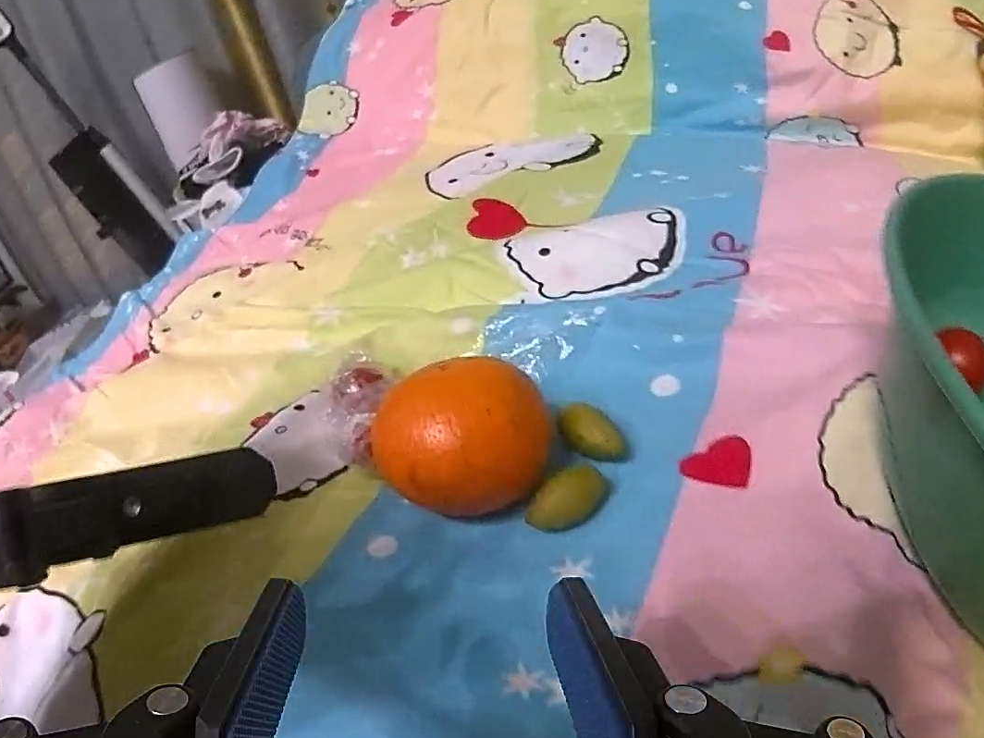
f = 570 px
Input: open gripper how much for the orange near column 461, row 434?
A: 0.064 m
B: 0.139 m
Output: A
Input: Work out how far the orange near column 461, row 434 is from the camera's viewpoint.
A: 0.091 m
B: 0.187 m
Output: B
